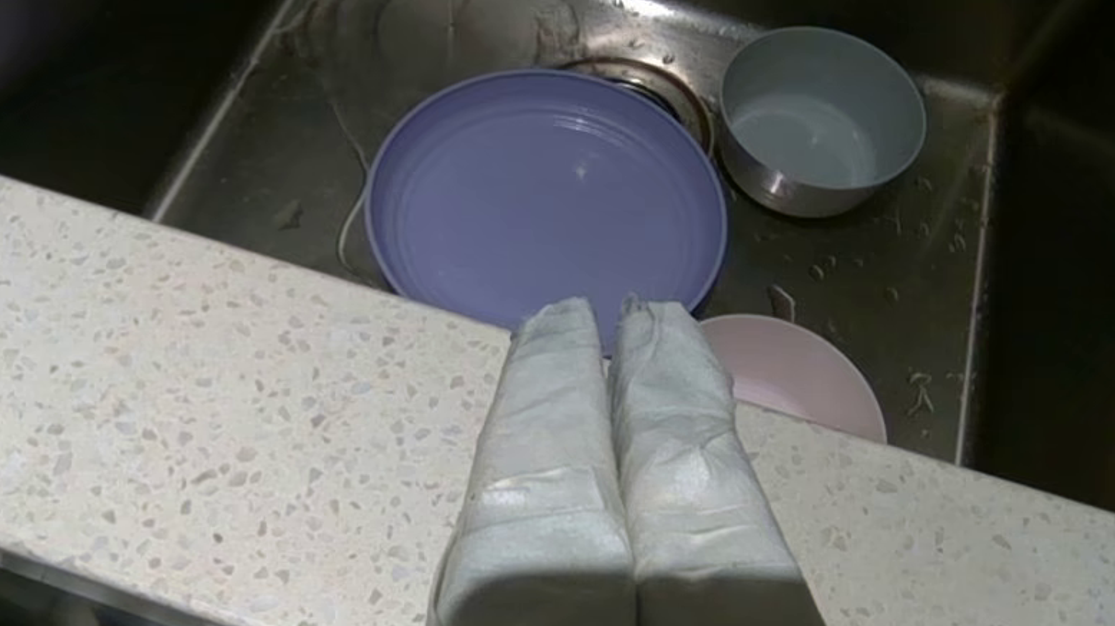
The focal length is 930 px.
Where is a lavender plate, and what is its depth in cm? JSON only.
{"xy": [548, 196], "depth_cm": 52.7}
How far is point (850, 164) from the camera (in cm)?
54.7
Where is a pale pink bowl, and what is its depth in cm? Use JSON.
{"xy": [810, 373], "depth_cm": 45.6}
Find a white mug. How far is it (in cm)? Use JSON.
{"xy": [819, 121], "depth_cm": 56.3}
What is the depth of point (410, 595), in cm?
21.4
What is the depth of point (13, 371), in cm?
23.5
